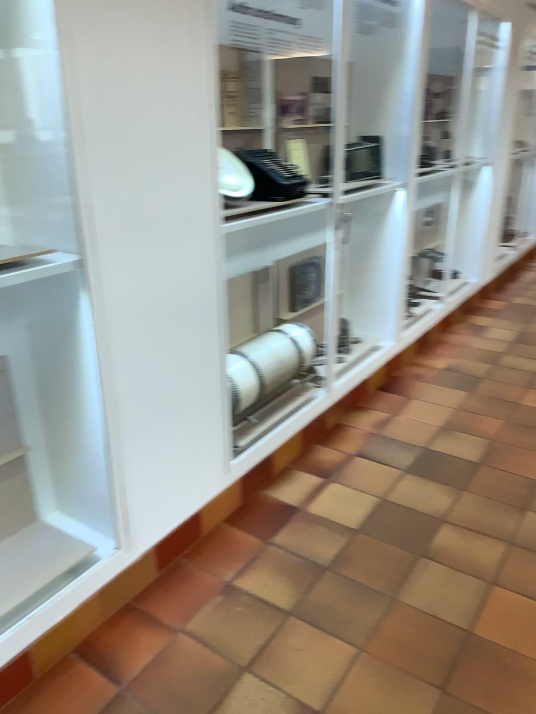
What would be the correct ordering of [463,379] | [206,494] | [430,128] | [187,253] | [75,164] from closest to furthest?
[75,164] < [187,253] < [206,494] < [430,128] < [463,379]

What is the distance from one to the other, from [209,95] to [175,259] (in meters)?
0.51

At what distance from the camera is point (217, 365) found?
2148 mm

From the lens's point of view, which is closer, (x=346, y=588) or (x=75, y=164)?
(x=75, y=164)

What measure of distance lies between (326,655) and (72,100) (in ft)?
5.61

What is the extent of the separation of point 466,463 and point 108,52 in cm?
221

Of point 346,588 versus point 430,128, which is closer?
point 346,588

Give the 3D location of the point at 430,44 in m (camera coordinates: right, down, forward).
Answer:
(0.85, -1.59, 3.09)

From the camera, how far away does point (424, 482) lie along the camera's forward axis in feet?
8.52

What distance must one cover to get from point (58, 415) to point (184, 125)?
3.30ft

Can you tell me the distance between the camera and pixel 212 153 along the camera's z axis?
74.8 inches

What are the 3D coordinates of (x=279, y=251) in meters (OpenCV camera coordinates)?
(0.06, -0.50, 2.99)

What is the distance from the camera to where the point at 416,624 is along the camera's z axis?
1.86 m

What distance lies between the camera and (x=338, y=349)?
365cm

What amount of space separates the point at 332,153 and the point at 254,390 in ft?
4.47

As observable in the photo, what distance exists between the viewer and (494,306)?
494 centimetres

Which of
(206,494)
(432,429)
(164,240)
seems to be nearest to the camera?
(164,240)

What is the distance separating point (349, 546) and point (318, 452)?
0.67 metres

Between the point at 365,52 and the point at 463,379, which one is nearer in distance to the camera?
the point at 365,52

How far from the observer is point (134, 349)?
1.82 m

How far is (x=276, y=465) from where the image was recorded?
2730 mm

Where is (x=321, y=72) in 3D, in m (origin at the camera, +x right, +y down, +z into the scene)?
(0.30, -1.54, 3.30)

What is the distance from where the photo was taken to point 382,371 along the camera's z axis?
369cm
